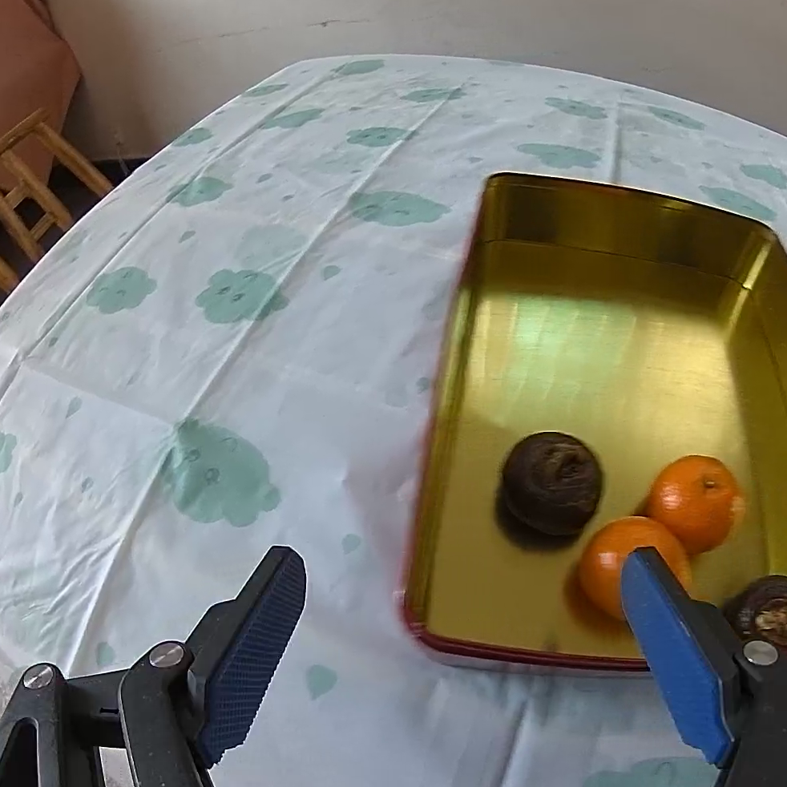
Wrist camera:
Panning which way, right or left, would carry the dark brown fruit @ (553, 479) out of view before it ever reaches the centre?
left
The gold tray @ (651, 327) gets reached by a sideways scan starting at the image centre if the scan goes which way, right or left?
right
